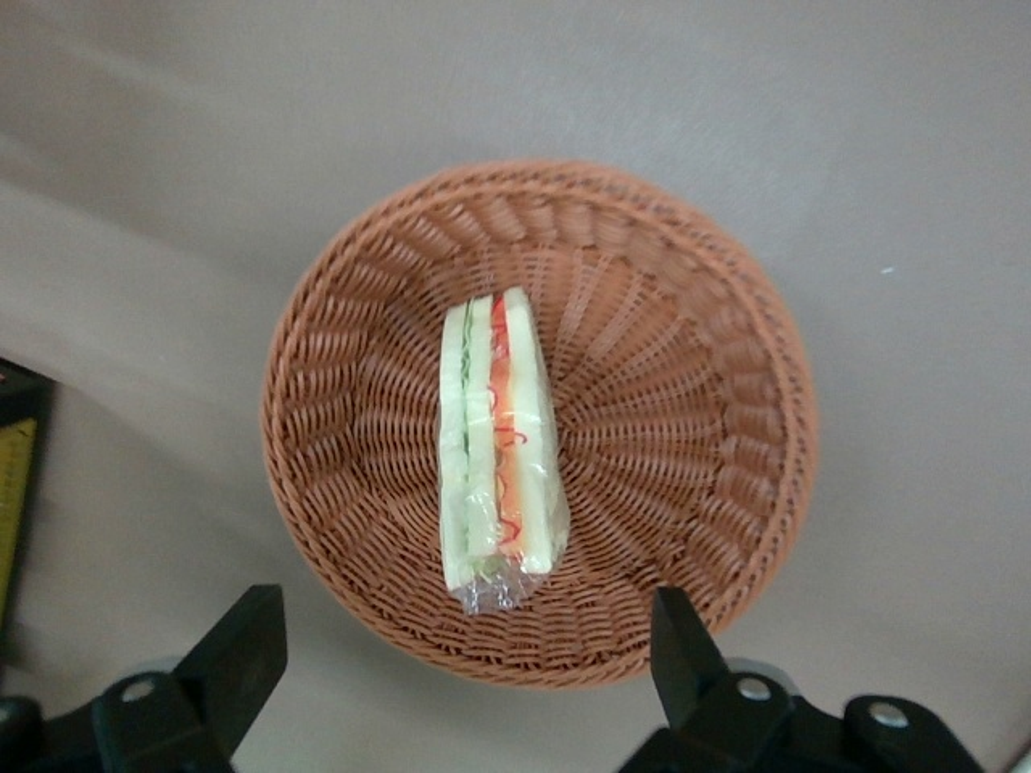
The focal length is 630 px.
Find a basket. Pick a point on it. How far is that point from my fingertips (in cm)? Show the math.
Where the fingertips would meet: at (473, 594), depth ≈ 16.3 cm
Basket: at (709, 485), depth ≈ 36.4 cm
Ahead = object depth − fingertip depth = 36.4 − 16.3 = 20.1 cm
Right of the fingertips ≈ 12.3 cm
Down from the fingertips ≈ 0.1 cm
Total distance = √(ahead² + right² + down²) = √(20.1² + 12.3² + 0.1²) = 23.6 cm
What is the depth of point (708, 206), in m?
0.335
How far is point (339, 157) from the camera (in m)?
0.351
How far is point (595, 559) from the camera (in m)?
0.384
